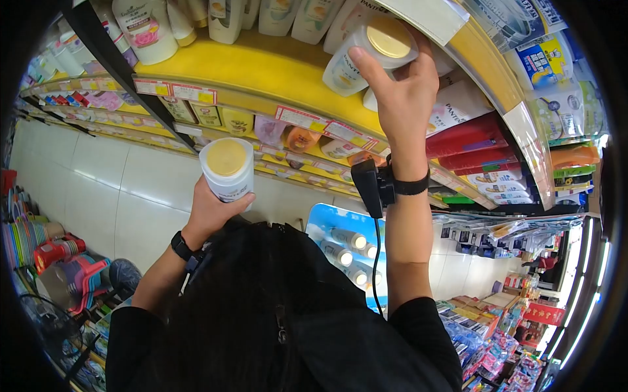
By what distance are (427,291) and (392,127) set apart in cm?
23.5

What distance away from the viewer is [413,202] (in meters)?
0.225

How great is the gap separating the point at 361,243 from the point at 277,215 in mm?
707

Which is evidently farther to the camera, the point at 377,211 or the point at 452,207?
the point at 452,207

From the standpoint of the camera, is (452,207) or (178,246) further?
(452,207)

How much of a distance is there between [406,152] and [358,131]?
0.576 feet

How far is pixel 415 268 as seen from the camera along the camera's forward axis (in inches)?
10.32

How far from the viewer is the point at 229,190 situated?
23.0 cm

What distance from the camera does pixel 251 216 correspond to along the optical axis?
4.202 feet

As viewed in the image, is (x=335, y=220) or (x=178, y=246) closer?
(x=178, y=246)

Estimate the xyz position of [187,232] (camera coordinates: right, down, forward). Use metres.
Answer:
(-0.195, 0.057, 0.265)

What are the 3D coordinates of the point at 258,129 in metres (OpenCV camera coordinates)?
(-0.138, -0.165, 0.469)

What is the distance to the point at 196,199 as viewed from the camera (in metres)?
0.263

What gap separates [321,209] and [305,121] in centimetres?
56.9

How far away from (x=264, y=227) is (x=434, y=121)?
33.7cm

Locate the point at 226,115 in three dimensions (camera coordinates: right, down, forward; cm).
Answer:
(-19.7, -18.2, 40.1)

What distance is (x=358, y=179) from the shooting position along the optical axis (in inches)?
9.12

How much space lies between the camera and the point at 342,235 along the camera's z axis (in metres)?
0.776

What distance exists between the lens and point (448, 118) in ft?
0.792

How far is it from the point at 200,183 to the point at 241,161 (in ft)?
0.354

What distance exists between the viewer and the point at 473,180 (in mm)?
442
